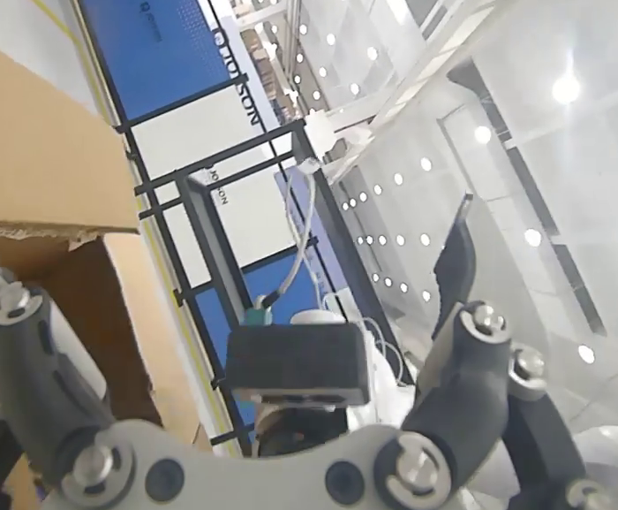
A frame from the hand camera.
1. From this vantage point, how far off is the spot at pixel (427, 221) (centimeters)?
~681.1 cm
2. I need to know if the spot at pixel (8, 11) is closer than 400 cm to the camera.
yes
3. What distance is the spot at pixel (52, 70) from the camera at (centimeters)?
~233.2 cm
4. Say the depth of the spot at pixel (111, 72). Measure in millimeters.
~3139 mm
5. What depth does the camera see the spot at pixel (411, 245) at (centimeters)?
~686.2 cm
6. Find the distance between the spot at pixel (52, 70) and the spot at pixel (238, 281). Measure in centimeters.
~206.6 cm
